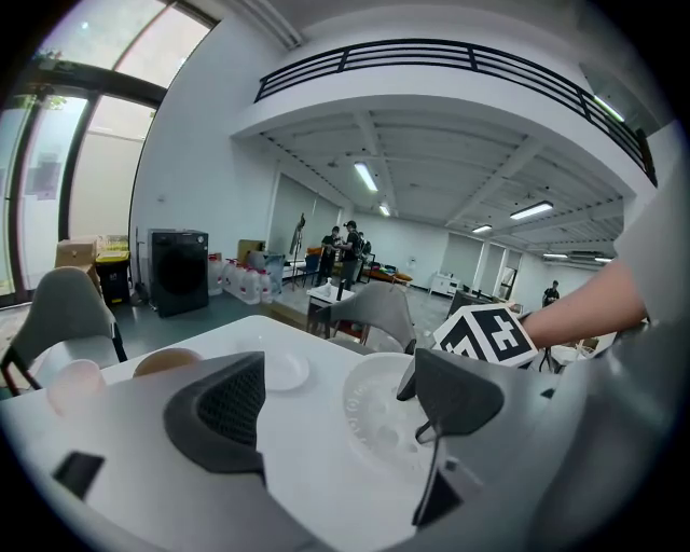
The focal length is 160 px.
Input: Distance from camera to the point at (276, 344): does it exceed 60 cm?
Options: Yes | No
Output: No
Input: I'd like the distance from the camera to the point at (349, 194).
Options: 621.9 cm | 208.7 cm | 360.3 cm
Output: 621.9 cm
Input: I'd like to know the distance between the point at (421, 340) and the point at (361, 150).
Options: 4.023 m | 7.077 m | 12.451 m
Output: 4.023 m
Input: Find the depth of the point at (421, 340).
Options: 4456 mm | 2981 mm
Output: 2981 mm
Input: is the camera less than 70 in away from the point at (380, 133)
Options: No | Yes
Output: No
